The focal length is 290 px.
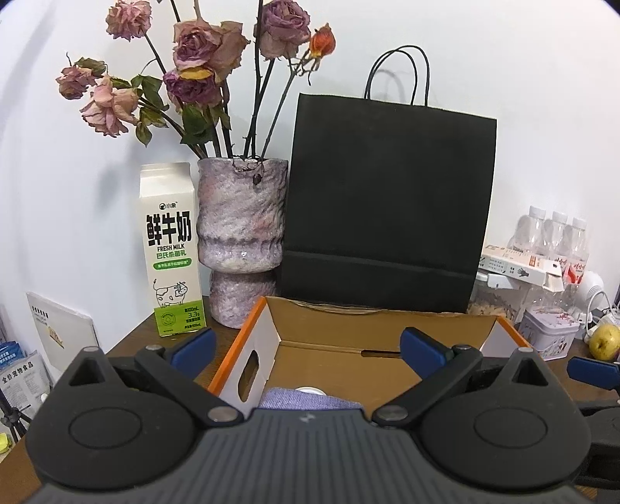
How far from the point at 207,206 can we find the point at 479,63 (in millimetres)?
495

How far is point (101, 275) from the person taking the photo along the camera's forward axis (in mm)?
572

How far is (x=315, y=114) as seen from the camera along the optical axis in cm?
32.0

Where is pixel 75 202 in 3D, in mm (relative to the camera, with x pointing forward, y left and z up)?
(524, 567, 137)

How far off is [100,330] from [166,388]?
797mm

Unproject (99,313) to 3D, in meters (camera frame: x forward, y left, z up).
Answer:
(0.613, 0.555, -0.147)

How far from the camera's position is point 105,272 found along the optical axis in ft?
1.861

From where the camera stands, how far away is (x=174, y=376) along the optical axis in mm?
74

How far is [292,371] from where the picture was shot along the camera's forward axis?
331mm

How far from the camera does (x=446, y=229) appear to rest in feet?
1.065

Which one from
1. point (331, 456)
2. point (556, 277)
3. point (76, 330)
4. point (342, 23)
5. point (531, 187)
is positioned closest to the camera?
point (331, 456)

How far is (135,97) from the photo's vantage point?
250mm

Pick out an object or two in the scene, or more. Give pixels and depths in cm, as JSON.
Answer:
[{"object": "black paper bag", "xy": [388, 202], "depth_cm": 33.3}, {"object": "open cardboard box", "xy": [388, 337], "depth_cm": 36.2}, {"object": "purple cloth pouch", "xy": [310, 399], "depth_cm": 25.9}, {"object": "milk carton", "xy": [171, 248], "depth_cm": 34.1}]

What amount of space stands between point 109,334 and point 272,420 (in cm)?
80.0

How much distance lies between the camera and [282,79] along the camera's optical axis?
1.321 feet

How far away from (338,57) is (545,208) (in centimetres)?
45.3

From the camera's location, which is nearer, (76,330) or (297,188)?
(297,188)

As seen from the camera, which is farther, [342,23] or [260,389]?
[342,23]
